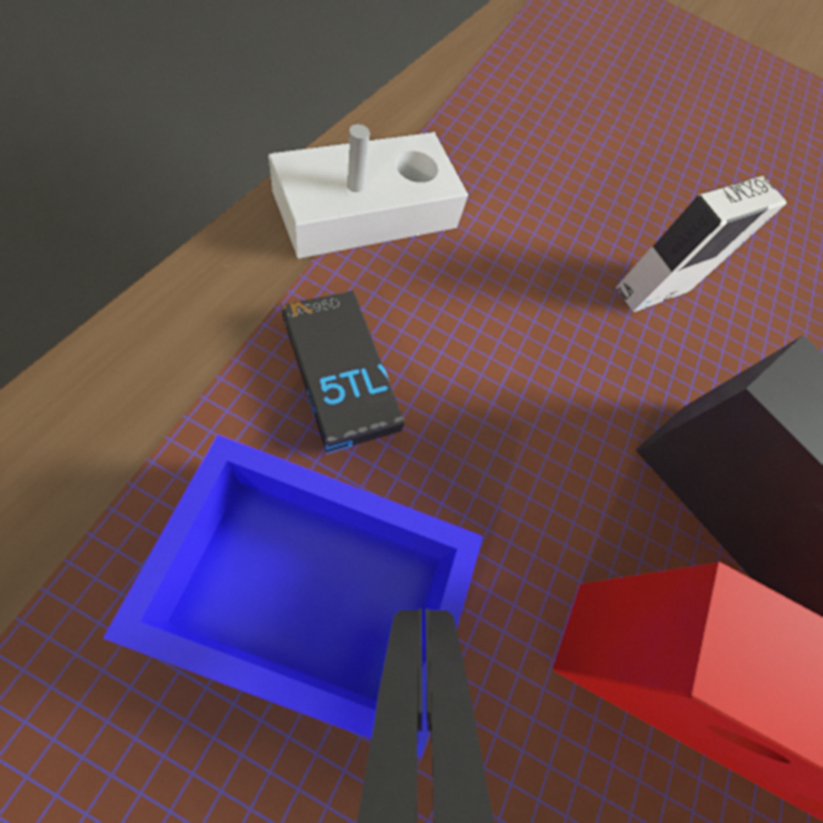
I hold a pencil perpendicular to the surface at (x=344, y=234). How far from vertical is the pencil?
Approximately 90°
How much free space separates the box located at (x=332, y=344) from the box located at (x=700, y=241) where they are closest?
Approximately 4.3 inches
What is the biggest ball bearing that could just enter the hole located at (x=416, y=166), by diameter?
Approximately 0.7 inches
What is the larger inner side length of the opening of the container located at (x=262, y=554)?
Approximately 2.5 inches
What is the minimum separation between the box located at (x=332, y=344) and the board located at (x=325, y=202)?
Approximately 1.0 inches
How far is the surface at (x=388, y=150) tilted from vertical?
Approximately 89°
